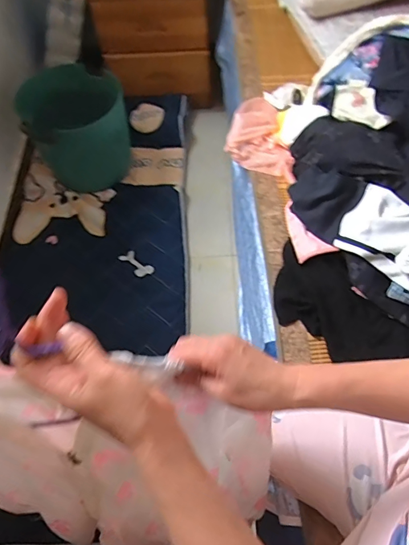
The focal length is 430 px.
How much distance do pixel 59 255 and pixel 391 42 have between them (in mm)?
1049

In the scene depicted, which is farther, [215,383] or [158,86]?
[158,86]

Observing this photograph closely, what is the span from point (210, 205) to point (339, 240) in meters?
0.87

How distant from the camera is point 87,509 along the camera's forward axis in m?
0.59

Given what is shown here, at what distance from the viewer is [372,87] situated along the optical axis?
78.7 cm

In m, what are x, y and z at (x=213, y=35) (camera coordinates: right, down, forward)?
(0.035, -0.794, 1.529)

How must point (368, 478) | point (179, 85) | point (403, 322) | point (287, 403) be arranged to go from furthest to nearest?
point (179, 85)
point (403, 322)
point (368, 478)
point (287, 403)

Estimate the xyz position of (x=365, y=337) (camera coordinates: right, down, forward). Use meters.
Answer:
(0.261, 0.110, 0.671)

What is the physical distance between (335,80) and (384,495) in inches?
29.05

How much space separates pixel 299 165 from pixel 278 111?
0.650ft

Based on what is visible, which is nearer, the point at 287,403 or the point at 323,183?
the point at 287,403

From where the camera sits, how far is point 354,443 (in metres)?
0.51

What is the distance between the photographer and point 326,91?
34.08 inches

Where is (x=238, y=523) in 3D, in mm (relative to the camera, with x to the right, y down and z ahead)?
(25, 183, 294)

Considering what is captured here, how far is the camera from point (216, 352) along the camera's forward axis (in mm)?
382

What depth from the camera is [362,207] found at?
2.354 ft

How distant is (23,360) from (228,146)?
0.72m

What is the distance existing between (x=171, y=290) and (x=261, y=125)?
1.867 feet

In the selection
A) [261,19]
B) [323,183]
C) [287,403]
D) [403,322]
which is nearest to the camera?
[287,403]

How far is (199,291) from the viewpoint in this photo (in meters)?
1.38

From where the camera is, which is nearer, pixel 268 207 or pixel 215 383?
pixel 215 383

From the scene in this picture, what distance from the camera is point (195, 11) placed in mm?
1457

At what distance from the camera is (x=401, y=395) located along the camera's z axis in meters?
0.36
